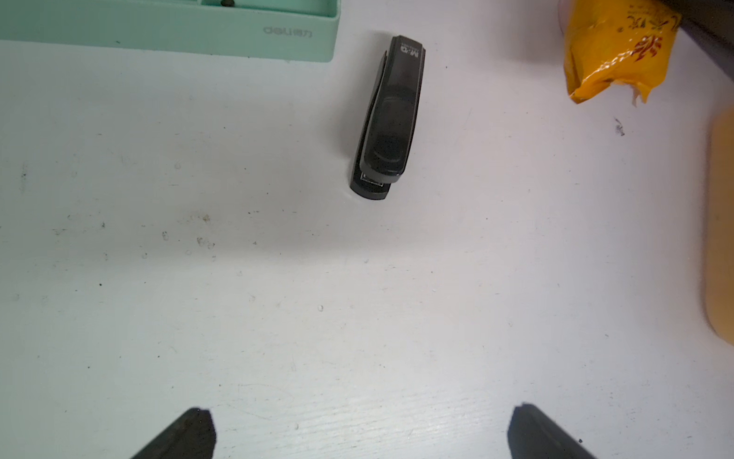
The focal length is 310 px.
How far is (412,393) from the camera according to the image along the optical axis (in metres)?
0.230

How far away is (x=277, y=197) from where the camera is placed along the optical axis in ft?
0.743

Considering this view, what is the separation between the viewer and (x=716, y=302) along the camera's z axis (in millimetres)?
280

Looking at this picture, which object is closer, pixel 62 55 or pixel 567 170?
pixel 62 55

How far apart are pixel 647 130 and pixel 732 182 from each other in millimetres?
85

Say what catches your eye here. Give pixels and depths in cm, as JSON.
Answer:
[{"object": "yellow tea bag", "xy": [614, 34], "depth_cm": 18.0}, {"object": "stapler", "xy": [389, 116], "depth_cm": 20.6}]

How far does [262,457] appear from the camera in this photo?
205mm

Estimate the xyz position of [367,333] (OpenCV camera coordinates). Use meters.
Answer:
(0.000, 0.072, 0.229)

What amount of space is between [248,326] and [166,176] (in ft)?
0.362

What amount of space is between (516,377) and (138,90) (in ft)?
1.120

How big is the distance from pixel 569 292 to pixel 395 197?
169 millimetres

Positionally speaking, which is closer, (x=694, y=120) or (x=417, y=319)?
(x=417, y=319)

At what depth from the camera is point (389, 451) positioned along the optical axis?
0.730 feet

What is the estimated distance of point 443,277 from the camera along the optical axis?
0.805 ft

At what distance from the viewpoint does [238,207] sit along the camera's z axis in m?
0.221

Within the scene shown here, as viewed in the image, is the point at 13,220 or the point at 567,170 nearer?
the point at 13,220

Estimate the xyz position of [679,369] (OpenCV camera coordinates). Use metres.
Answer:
(0.284, 0.120, 0.281)

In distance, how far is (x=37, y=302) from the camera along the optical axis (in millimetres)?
191
